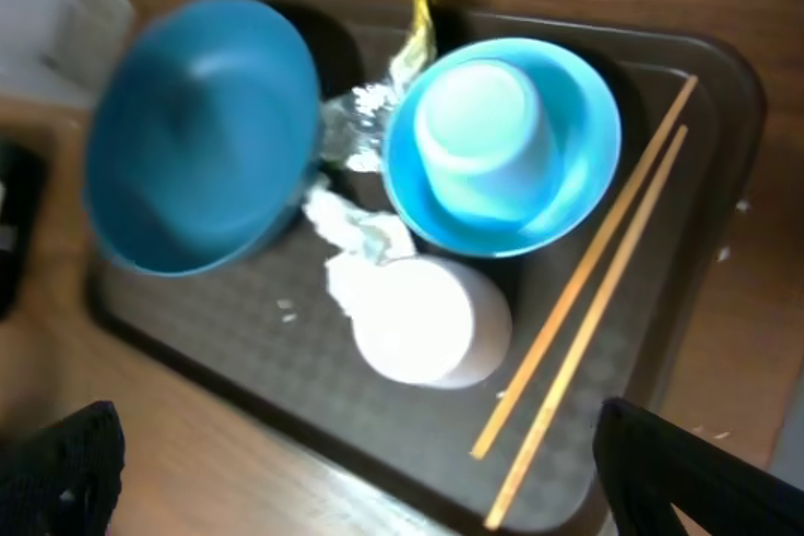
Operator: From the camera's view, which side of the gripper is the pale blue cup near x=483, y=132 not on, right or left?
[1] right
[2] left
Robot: [2]
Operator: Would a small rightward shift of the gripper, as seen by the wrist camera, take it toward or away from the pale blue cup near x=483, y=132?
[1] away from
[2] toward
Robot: [2]
